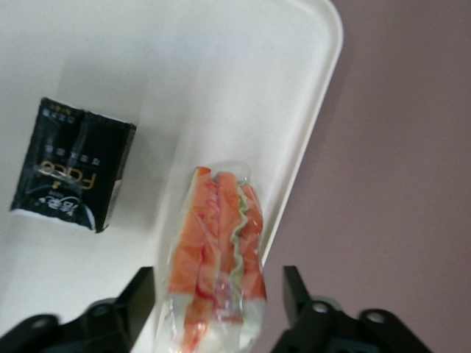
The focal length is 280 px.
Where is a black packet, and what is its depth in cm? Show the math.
Location: (72, 165)
Opposite edges: (58, 219), (89, 111)
Size in the image = sqrt((89 - 58)**2 + (219 - 111)**2) = 112 px
Real size ~ 6.8 cm
Distance = focal length * real size / size in the image = 280 * 6.8 / 112 = 17.0 cm
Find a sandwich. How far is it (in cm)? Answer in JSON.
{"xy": [219, 257], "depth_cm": 15.8}
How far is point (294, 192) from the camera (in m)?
0.233
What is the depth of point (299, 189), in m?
0.234
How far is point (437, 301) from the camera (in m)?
0.268
